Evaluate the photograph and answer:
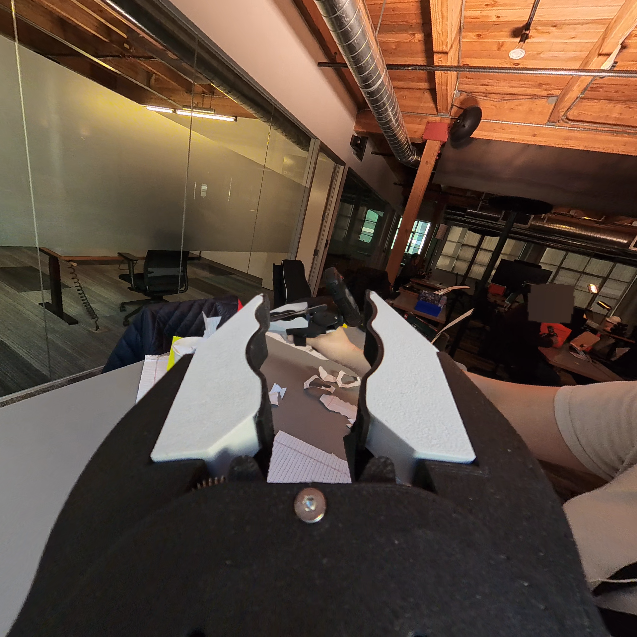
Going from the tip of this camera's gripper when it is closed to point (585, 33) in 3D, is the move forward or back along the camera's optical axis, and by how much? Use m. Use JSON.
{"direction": "forward", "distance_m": 2.127}

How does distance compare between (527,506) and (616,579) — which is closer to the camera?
(527,506)

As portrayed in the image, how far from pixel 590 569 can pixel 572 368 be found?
343.0cm

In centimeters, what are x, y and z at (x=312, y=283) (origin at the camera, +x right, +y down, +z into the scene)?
(-11.5, -64.8, 499.4)

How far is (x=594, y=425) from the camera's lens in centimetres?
35.3

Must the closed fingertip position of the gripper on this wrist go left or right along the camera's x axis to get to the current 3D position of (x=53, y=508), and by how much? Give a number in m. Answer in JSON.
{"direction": "left", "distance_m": 0.317}

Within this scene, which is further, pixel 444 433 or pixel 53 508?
pixel 53 508

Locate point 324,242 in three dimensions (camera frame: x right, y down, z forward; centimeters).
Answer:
(10.3, -134.9, 473.5)

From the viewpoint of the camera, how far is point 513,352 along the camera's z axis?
3064mm

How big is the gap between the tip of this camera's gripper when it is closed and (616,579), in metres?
0.367

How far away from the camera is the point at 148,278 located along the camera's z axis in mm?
2634

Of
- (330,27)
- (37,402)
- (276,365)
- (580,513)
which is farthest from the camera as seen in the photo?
(330,27)

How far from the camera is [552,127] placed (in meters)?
3.197

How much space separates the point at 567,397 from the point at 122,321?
3.365 metres

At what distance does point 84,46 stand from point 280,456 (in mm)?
2239

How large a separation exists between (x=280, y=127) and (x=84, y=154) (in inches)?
76.43

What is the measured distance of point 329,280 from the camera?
0.431 meters

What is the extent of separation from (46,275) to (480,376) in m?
3.980

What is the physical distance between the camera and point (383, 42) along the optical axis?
298.4 centimetres

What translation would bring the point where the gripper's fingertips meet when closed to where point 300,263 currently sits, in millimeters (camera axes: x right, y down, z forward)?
(-176, -515, 2409)

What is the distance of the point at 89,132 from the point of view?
5.026ft

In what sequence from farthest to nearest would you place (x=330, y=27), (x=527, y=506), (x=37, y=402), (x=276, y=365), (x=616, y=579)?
1. (x=330, y=27)
2. (x=276, y=365)
3. (x=37, y=402)
4. (x=616, y=579)
5. (x=527, y=506)

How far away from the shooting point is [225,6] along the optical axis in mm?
1879

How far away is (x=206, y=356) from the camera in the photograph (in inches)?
3.58

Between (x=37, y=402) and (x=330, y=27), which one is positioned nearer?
(x=37, y=402)

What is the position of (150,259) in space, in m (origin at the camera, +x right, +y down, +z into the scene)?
(-1.601, -0.564, 2.546)

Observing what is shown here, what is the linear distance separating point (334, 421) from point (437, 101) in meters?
4.320
